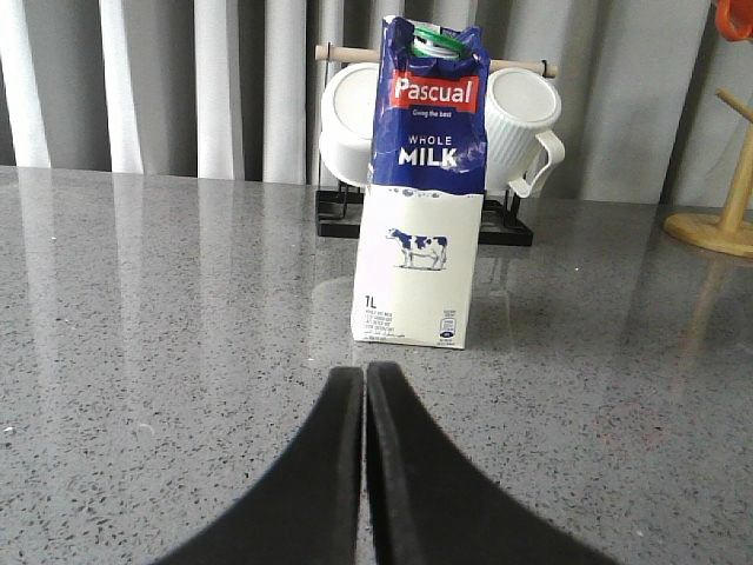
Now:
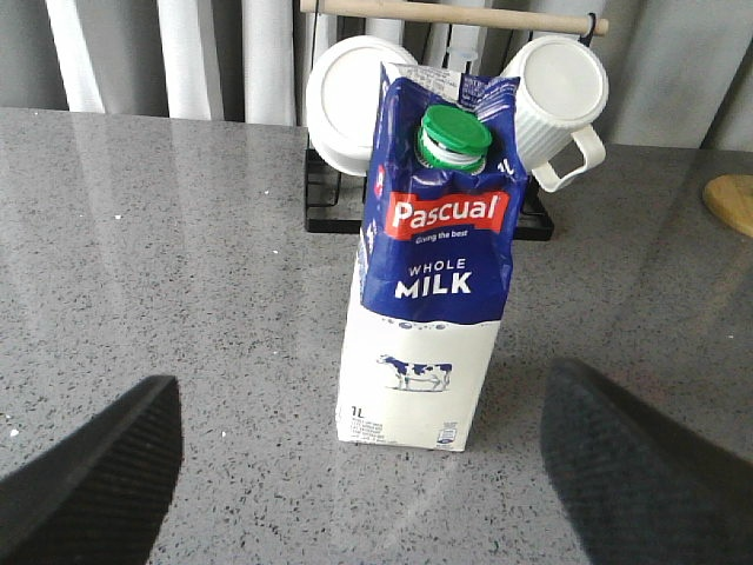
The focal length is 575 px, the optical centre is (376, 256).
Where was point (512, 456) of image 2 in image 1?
[507, 353]
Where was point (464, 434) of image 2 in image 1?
[462, 327]
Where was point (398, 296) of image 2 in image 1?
[401, 162]
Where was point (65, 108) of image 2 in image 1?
[108, 170]
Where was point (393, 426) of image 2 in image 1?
[401, 314]
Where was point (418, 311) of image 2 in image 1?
[417, 179]
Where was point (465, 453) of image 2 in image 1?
[465, 350]
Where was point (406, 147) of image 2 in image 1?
[402, 47]
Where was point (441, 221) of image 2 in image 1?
[431, 101]
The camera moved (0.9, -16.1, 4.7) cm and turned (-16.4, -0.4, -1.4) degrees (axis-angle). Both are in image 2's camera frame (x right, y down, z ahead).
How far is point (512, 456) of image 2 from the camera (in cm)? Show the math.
Match in image 1: (507, 353)
Lens distortion: small
Corrected for the turn = (507, 353) rotated by (16.4, 0.4, 1.4) degrees = (510, 190)
Parallax in y = 190 − 456 = -266 px
Pixels from centre = 190 − 256 = -66 px
Depth = (focal length × move down − pixels from centre × move ahead) ÷ parallax = (575 × (-16.1) − (-66) × 4.7) ÷ (-266) = (-9257.5 − (-310.2)) ÷ (-266) = -8947.3 ÷ (-266) = 33.6 cm
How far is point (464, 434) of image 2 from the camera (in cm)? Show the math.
Match in image 1: (462, 327)
Lens distortion: small
Corrected for the turn = (462, 327) rotated by (16.4, 0.4, 1.4) degrees = (467, 163)
Parallax in y = 163 − 434 = -271 px
Pixels from centre = 163 − 256 = -93 px
Depth = (focal length × move down − pixels from centre × move ahead) ÷ parallax = (575 × (-16.1) − (-93) × 4.7) ÷ (-271) = (-9257.5 − (-437.1)) ÷ (-271) = -8820.4 ÷ (-271) = 32.5 cm
